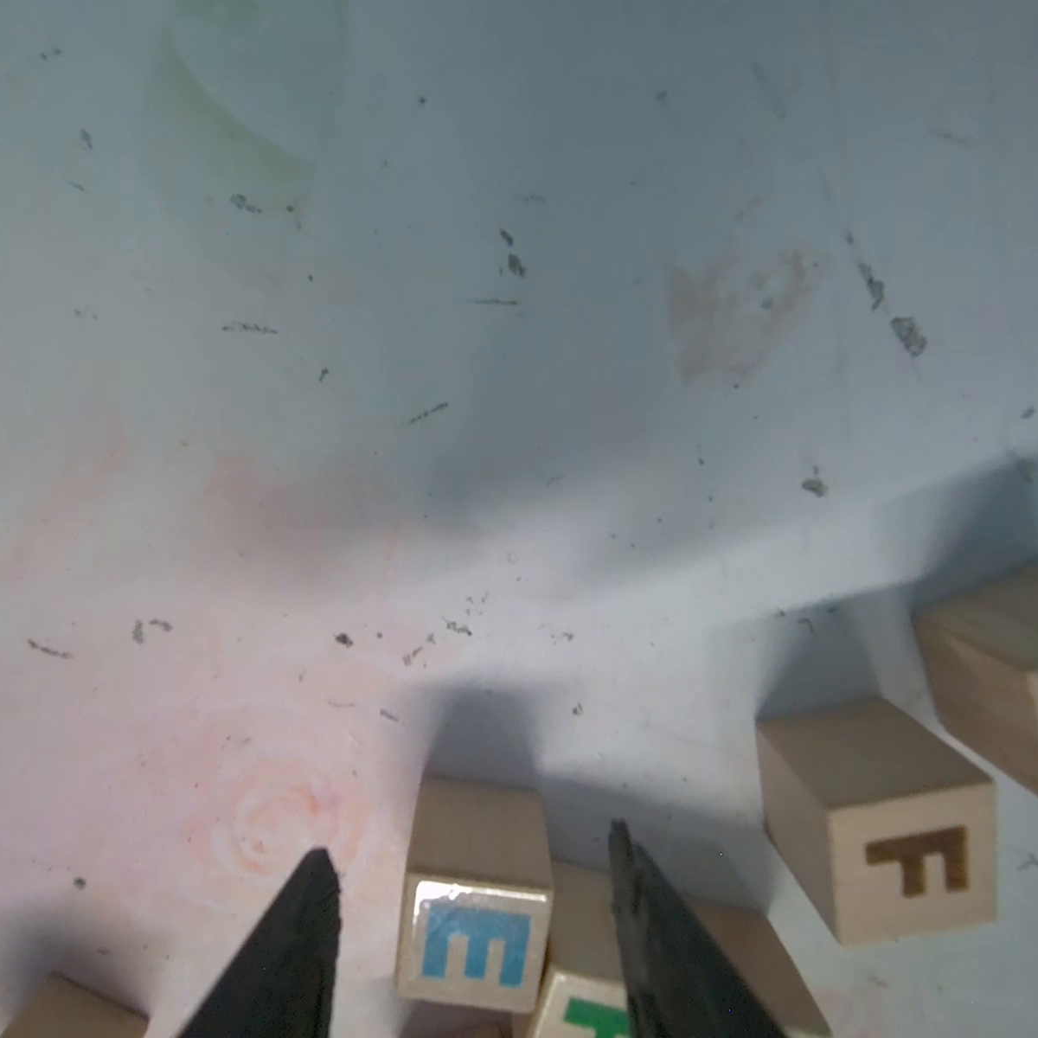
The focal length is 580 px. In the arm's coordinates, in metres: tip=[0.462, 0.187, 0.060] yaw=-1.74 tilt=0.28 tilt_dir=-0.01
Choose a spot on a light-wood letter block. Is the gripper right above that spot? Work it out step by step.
Light-wood letter block: pixel (478, 852)
Where the gripper would land: (470, 725)
Error right in the image ≈ 0.003 m
Error up in the image ≈ -0.016 m
Image right, in the arm's axes = (cos(yaw), sin(yaw)) = (cos(-1.74), sin(-1.74)) = (-0.168, -0.986)
Image up, in the arm's axes = (-sin(yaw), cos(yaw)) = (0.986, -0.168)
Move = error right × image right + error up × image up = 0.003 × (-0.168, -0.986) + (-0.016) × (0.986, -0.168) = (-0.016, 0.000) m
Goal = tip + move = (0.462, 0.187) + (-0.016, 0.000) = (0.446, 0.187) m
Length of the move = √((-0.016)² + 0.000²) = 0.016 m
Lined up (within 0.02 m)? 0.016 < 0.02, so yes
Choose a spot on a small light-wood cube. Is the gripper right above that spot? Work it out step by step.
Small light-wood cube: pixel (876, 797)
Where the gripper would land: (470, 725)
Error right in the image ≈ 0.077 m
Error up in the image ≈ 0.003 m
Image right, in the arm's axes = (cos(yaw), sin(yaw)) = (cos(-1.74), sin(-1.74)) = (-0.168, -0.986)
Image up, in the arm's axes = (-sin(yaw), cos(yaw)) = (0.986, -0.168)
Move = error right × image right + error up × image up = 0.077 × (-0.168, -0.986) + 0.003 × (0.986, -0.168) = (-0.010, -0.076) m
Goal = tip + move = (0.462, 0.187) + (-0.010, -0.076) = (0.452, 0.111) m
Length of the move = √((-0.010)² + (-0.076)²) = 0.077 m
Lined up (within 0.02 m)? 0.077 ≥ 0.02, so no
